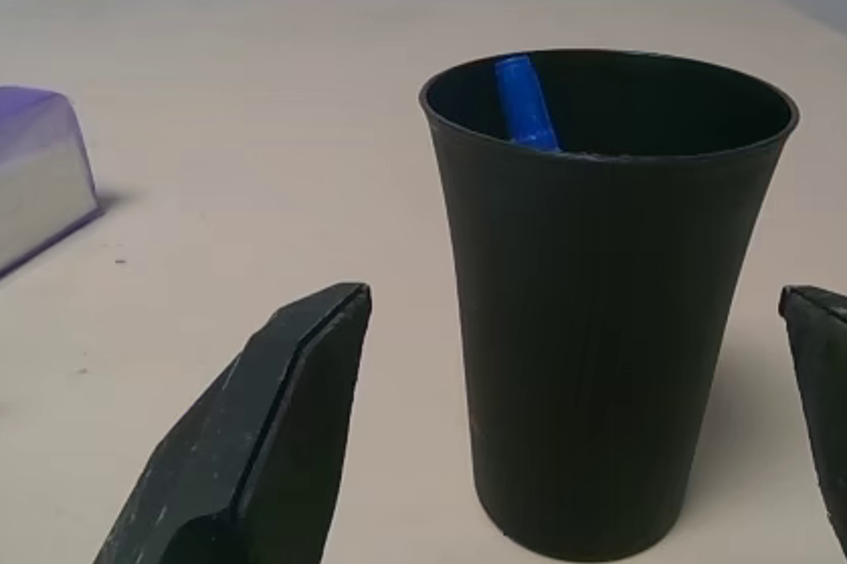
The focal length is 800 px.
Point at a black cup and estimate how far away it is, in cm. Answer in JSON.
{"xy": [599, 249], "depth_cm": 15.6}
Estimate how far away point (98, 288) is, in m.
0.328
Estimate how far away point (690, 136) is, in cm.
20.6
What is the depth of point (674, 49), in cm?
70.1
